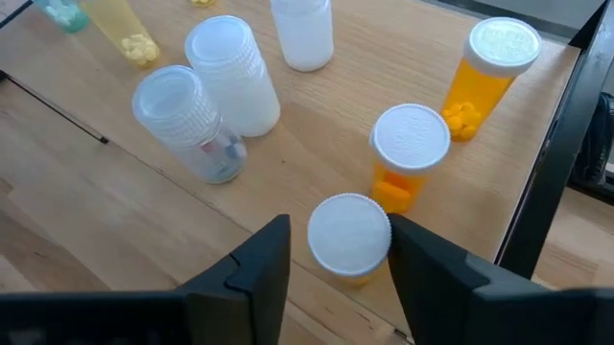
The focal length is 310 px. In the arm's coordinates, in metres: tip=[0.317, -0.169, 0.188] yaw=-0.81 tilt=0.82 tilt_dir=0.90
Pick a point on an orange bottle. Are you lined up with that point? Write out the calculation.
Orange bottle: at (349, 235)
Spot straight below the gripper: (343, 225)
Gap right in the picture ~ 0.003 m
Gap up in the picture ~ -0.007 m
Picture right, in the arm's axes = (cos(yaw), sin(yaw)) = (cos(-0.81), sin(-0.81)) = (0.689, -0.724)
Picture up, in the arm's axes = (-sin(yaw), cos(yaw)) = (0.724, 0.689)
Move = gap right * picture right + gap up * picture up = 0.003 * (0.689, -0.724) + (-0.007) * (0.724, 0.689) = (-0.003, -0.007) m
Target = tip + move = (0.317, -0.169) + (-0.003, -0.007) = (0.314, -0.176) m
Length of the move = sqrt((-0.003)**2 + (-0.007)**2) = 0.008 m
Lined up (within 0.02 m)? 0.008 < 0.02, so yes
